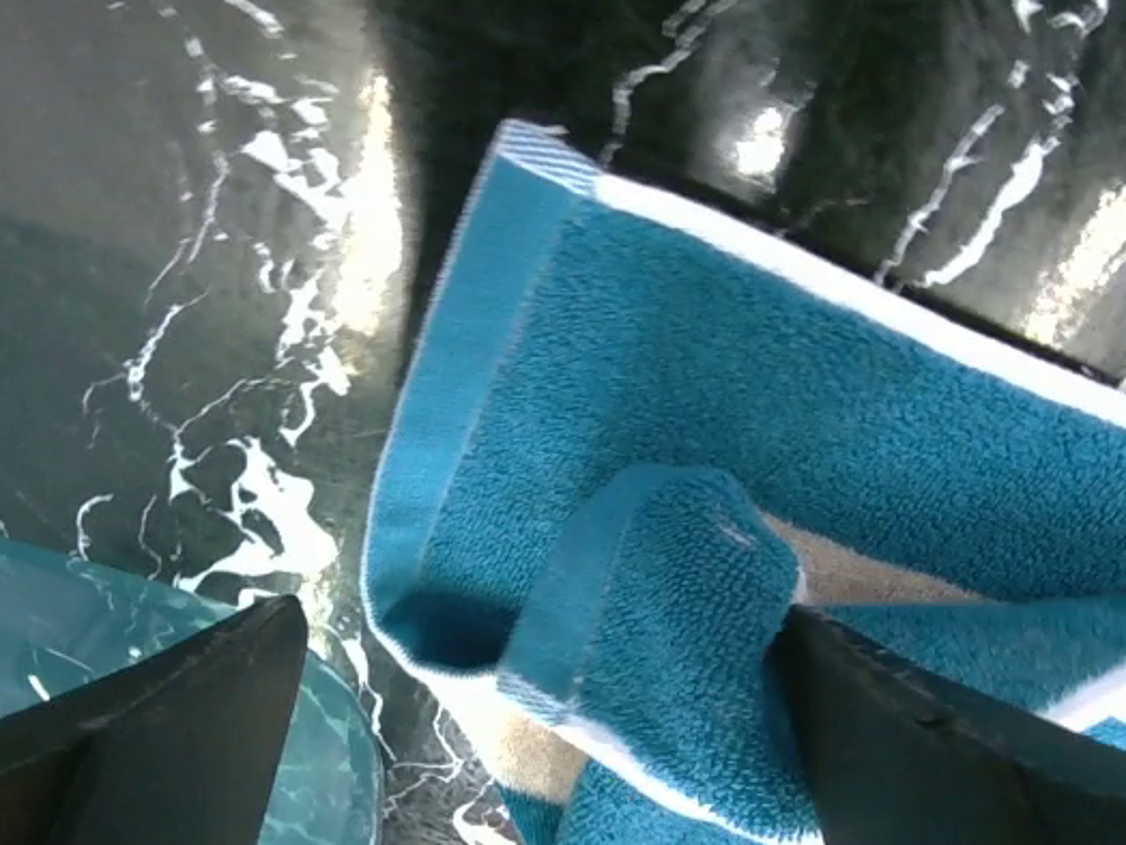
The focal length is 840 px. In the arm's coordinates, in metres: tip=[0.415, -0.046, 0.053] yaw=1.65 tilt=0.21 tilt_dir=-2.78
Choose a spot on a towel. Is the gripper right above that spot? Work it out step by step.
Towel: at (673, 428)
Spot straight below the gripper: (544, 583)
Error right in the image: about 0.024 m
Error up in the image: about 0.018 m
Image right, in the arm's axes = (cos(yaw), sin(yaw)) = (cos(1.65), sin(1.65)) = (-0.079, 0.997)
Image up, in the arm's axes = (-sin(yaw), cos(yaw)) = (-0.997, -0.079)
Move = error right * image right + error up * image up = 0.024 * (-0.079, 0.997) + 0.018 * (-0.997, -0.079) = (-0.020, 0.023) m
New position = tip + move = (0.415, -0.046) + (-0.020, 0.023) = (0.395, -0.023) m
Distance to move = sqrt((-0.020)^2 + 0.023^2) = 0.030 m
Lined up (within 0.02 m)? 0.030 >= 0.02, so no
